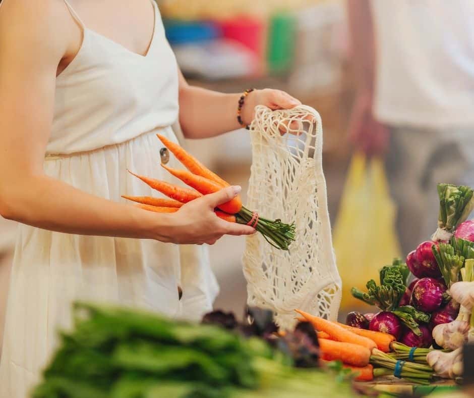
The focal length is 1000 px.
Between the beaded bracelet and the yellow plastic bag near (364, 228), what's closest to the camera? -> the beaded bracelet
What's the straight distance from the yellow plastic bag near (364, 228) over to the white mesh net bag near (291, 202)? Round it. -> 1.5 metres
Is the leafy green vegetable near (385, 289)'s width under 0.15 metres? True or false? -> true
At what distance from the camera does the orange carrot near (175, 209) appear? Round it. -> 1.6 metres
